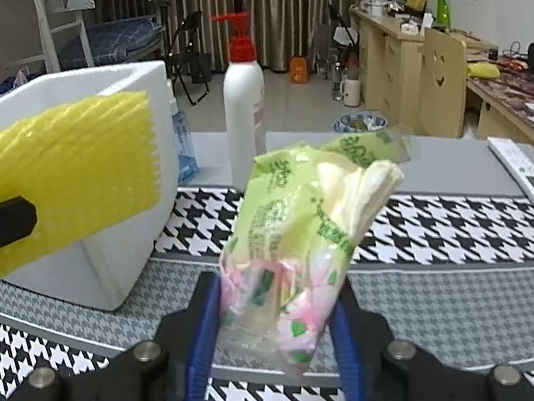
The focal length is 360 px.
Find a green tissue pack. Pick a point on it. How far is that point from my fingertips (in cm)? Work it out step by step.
Where the fingertips would meet: at (275, 288), depth ≈ 12.9 cm
Green tissue pack: at (301, 234), depth ≈ 11.1 cm
Forward = object depth - fingertip depth = 11.1 - 12.9 = -1.8 cm
Right of the fingertips ≈ 0.8 cm
Down from the fingertips ≈ -2.3 cm
Straight-line distance = √(forward² + right² + down²) = √((-1.8)² + 0.8² + (-2.3)²) = 3.0 cm
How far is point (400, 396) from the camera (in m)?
0.067
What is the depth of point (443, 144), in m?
0.519
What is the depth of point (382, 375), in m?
0.073
